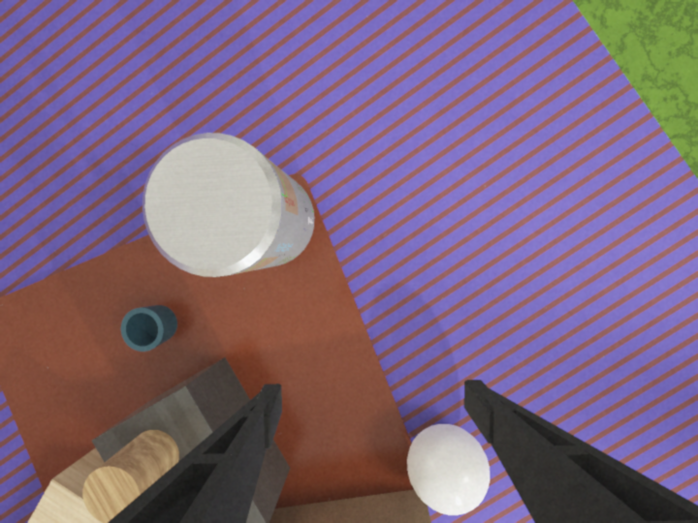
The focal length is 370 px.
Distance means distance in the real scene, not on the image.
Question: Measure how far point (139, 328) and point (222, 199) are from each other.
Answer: 176 millimetres.

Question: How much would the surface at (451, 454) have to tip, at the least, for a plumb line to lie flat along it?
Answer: 43 degrees.

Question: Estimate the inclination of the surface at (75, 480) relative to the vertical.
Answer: 0 degrees.

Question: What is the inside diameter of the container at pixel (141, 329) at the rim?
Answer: 26 millimetres.

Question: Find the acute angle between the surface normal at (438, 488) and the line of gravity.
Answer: 22 degrees.

